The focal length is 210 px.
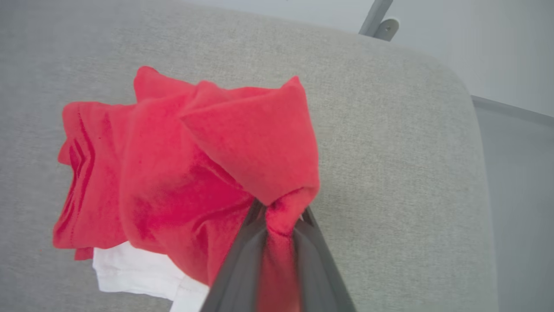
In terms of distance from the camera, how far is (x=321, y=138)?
0.720ft

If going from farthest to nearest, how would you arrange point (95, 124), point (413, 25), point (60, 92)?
1. point (413, 25)
2. point (60, 92)
3. point (95, 124)

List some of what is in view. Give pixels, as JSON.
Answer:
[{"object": "garment", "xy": [259, 138]}]

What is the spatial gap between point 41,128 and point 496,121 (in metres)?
1.03

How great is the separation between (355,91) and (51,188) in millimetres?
314

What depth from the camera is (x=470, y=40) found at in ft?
1.54

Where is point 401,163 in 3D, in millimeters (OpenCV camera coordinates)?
(132, 9, 224)

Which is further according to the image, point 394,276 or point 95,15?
point 95,15

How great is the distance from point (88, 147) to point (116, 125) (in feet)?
0.11

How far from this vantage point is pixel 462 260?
19.9 centimetres

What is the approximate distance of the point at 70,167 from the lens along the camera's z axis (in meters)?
0.19

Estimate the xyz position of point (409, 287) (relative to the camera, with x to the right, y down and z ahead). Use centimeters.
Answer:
(11.8, 11.7, 18.6)

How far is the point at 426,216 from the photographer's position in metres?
0.21

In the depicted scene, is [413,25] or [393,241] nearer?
[393,241]

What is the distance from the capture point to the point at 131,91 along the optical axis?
21.5 cm

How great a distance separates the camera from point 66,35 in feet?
0.78

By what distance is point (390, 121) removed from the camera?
24.1 cm

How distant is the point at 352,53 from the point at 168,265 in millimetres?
300
